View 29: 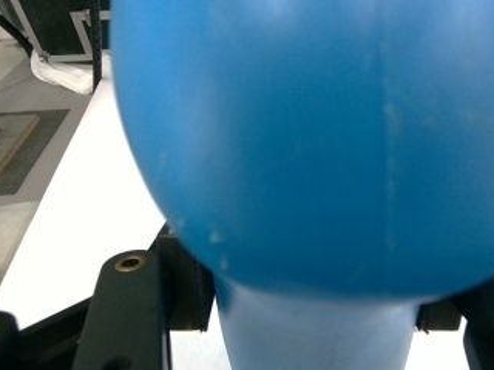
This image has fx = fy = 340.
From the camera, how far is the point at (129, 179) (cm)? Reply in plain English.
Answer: It's 31.7 centimeters away.
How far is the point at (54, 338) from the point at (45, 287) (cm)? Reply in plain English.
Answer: 20.1 centimeters or so.
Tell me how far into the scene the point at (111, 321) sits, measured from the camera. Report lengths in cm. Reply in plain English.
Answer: That's 5.7 centimeters.
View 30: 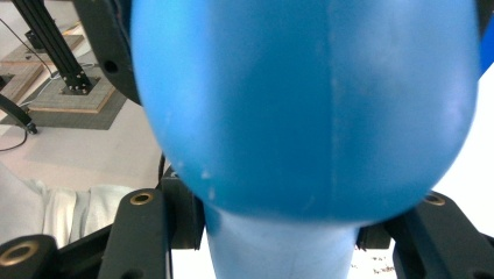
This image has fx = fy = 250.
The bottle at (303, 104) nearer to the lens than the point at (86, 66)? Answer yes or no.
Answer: Yes
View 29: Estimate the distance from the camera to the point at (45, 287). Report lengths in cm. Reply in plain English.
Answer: About 23.9 centimeters from the camera.
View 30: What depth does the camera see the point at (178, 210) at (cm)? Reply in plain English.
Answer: About 7.8 centimeters.
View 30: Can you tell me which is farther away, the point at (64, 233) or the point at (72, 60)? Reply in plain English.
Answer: The point at (72, 60) is the farther one.
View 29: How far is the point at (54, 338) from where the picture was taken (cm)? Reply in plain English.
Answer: 6.9 centimeters from the camera.
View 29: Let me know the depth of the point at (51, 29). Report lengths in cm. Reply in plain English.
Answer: About 179.6 centimeters.
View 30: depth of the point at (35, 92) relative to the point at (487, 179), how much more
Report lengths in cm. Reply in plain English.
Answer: Just about 115.7 centimeters.
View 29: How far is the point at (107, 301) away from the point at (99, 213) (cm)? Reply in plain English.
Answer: Straight line: 24.5 centimeters.
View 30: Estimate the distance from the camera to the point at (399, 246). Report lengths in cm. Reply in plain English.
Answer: Close to 6.8 centimeters.
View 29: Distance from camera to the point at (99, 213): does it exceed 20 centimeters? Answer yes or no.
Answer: Yes
